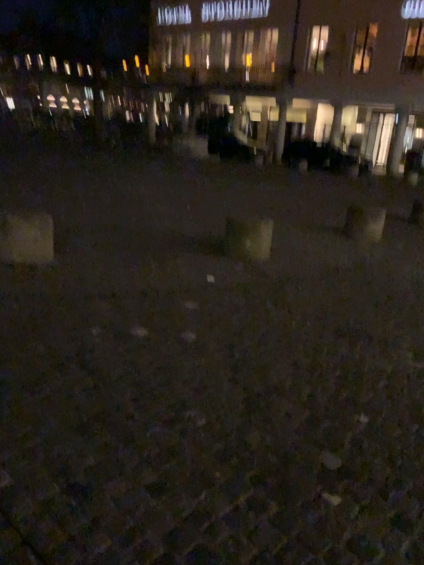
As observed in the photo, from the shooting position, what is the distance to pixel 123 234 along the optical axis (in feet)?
15.9

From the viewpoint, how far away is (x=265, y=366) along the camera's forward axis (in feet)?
8.22

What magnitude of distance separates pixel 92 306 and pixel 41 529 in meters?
1.79

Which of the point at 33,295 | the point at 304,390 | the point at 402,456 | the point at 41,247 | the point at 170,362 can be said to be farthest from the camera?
the point at 41,247

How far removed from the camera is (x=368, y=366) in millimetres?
2582

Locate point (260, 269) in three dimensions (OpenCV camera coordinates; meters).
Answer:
(0.44, -0.06, 4.16)

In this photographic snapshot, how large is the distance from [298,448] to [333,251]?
3357mm

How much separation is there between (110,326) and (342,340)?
56.0 inches

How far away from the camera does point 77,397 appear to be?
6.93ft

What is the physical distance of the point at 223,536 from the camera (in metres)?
1.46

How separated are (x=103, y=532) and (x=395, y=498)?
994mm

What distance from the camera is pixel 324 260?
4.62 meters

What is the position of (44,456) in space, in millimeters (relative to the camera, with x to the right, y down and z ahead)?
(-617, 667, 1731)

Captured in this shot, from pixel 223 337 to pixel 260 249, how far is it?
196 cm

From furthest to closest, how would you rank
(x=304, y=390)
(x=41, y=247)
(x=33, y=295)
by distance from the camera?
(x=41, y=247) > (x=33, y=295) > (x=304, y=390)

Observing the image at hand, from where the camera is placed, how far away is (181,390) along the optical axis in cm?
222

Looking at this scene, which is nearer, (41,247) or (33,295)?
(33,295)

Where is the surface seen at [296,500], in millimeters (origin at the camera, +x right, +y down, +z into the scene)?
(293, 777, 1619)

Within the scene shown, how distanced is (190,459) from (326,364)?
1.09m

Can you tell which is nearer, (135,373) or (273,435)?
(273,435)

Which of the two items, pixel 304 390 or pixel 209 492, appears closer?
pixel 209 492

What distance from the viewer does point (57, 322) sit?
284cm

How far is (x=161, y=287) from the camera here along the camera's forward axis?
11.7ft
